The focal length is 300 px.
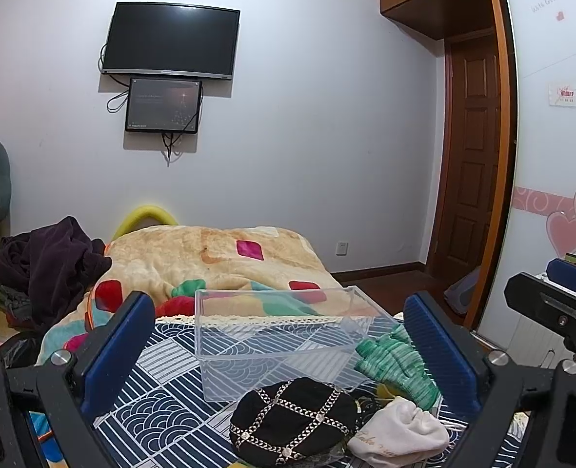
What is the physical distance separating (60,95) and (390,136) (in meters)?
2.172

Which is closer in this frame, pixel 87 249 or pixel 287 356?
pixel 287 356

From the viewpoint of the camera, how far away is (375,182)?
206.6 centimetres

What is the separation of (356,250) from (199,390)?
6.448ft

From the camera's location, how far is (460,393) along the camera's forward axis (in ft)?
0.226

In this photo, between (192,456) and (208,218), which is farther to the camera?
(208,218)

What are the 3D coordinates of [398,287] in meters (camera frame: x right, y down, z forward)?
(0.834, 0.411, 2.142)

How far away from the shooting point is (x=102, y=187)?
1.396 meters

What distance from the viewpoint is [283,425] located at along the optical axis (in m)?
0.230

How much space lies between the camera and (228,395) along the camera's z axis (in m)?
0.295

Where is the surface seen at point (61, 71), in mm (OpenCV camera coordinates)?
(-1239, -852, 1105)

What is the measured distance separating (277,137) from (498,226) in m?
1.302

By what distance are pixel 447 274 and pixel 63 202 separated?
2.705m

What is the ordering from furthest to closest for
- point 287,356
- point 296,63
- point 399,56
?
point 399,56, point 296,63, point 287,356

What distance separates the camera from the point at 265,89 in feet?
5.222

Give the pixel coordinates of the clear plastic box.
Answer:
[280, 333]

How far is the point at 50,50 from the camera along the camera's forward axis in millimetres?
1031

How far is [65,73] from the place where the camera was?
3.669ft
